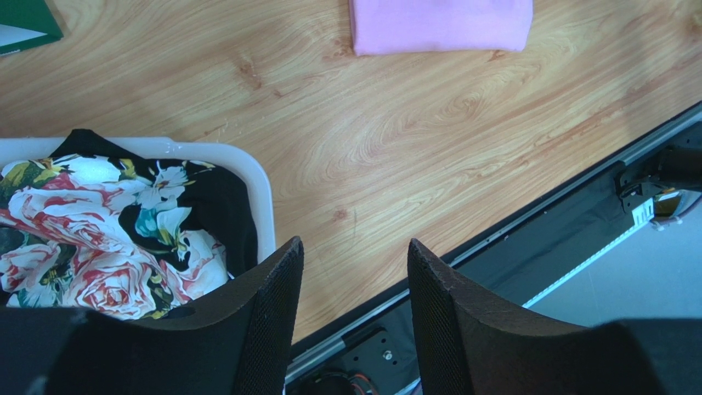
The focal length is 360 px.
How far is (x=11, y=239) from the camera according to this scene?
0.770 ft

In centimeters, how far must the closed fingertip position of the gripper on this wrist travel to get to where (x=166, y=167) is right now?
14.4

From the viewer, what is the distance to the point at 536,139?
465 mm

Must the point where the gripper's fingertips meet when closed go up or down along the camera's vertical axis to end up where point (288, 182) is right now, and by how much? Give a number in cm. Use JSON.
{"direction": "up", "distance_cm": 3.8}

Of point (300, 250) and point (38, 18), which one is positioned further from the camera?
point (38, 18)

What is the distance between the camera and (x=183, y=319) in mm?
66

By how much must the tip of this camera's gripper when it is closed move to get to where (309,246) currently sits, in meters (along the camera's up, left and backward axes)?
(-0.031, 0.050, -0.241)

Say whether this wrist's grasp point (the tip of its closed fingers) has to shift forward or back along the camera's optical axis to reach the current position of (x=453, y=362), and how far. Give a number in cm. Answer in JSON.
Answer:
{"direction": "back", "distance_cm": 7.3}

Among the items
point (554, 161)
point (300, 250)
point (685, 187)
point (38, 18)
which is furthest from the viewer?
point (685, 187)

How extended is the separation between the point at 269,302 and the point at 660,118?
68.1 cm

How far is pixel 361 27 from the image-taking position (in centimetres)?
33.7

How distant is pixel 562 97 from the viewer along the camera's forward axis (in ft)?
1.52

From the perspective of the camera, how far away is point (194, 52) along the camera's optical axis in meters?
0.31

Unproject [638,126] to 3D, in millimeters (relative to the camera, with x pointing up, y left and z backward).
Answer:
(111, -421, -526)

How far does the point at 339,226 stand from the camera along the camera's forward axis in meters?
0.40

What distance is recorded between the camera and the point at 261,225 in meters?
0.26

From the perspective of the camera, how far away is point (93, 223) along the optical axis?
188 millimetres

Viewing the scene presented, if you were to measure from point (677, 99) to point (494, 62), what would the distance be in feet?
1.16

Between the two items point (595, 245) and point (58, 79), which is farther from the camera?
point (595, 245)

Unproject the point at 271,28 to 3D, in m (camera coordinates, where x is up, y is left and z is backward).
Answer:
(0.160, 0.079, -0.328)

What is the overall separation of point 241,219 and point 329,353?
0.26 m

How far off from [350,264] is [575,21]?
0.41 m

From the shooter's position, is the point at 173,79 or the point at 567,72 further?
the point at 567,72

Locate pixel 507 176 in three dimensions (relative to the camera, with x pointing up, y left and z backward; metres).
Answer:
(0.031, -0.198, -0.463)

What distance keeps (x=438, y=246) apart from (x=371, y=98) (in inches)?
7.95

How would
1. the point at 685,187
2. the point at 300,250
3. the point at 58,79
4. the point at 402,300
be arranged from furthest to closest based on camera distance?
the point at 685,187, the point at 402,300, the point at 58,79, the point at 300,250

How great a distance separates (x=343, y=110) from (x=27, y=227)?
265 millimetres
